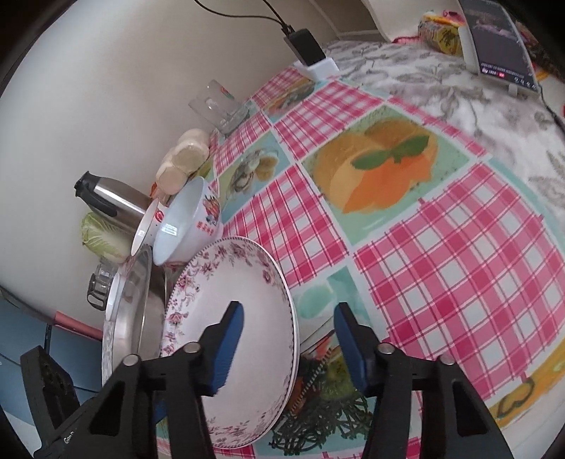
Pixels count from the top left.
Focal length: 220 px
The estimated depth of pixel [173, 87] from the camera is 0.409 m.
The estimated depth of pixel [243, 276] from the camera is 0.185 m.
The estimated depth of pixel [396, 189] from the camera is 0.134 m.
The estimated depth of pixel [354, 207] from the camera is 0.151 m.
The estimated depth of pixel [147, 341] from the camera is 0.160 m.
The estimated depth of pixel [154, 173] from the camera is 0.580 m.
